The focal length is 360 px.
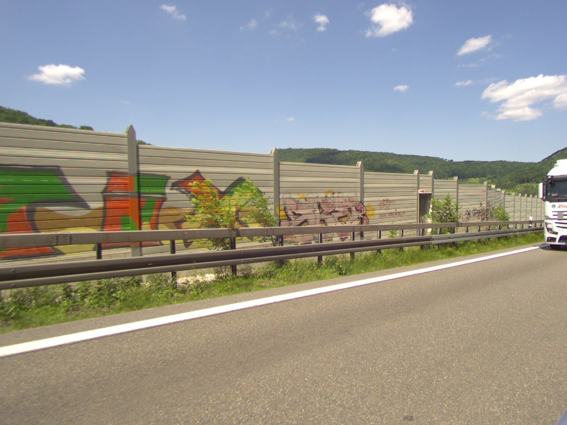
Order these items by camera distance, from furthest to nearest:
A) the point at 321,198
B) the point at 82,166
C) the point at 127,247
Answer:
the point at 321,198
the point at 127,247
the point at 82,166

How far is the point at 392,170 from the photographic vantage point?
14485 mm

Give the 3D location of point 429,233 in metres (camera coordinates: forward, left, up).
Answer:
(14.98, -6.18, -0.84)

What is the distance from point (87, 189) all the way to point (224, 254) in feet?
10.3

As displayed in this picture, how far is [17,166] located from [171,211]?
3025mm

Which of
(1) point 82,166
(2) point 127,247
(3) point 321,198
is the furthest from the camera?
(3) point 321,198

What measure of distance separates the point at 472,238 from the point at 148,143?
14.1m

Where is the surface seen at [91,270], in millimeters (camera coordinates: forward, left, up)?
(5948, 3058, -884)

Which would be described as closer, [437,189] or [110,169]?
[110,169]

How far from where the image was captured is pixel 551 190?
16.0m

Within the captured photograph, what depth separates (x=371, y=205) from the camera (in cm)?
1370

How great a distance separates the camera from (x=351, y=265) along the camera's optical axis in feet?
31.6

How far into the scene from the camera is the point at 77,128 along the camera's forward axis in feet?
24.7

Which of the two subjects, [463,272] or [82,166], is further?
[463,272]

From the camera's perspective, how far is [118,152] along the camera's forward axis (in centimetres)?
805

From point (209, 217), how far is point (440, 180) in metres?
12.9

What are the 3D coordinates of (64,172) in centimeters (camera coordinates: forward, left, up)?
(742, 433, 78)

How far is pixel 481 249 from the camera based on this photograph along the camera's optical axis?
14287 millimetres

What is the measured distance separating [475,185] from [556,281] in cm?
1327

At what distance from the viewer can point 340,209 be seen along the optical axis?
1256cm

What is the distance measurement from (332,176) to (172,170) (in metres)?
5.56

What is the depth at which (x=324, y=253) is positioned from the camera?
924 cm

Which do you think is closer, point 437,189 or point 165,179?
point 165,179
